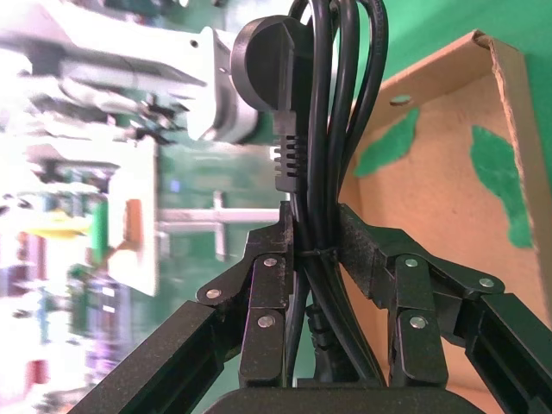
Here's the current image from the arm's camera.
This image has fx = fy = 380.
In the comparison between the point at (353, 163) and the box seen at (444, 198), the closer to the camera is the box seen at (444, 198).
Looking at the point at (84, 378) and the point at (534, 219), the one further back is the point at (84, 378).
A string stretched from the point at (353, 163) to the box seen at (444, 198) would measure 11.0 cm.
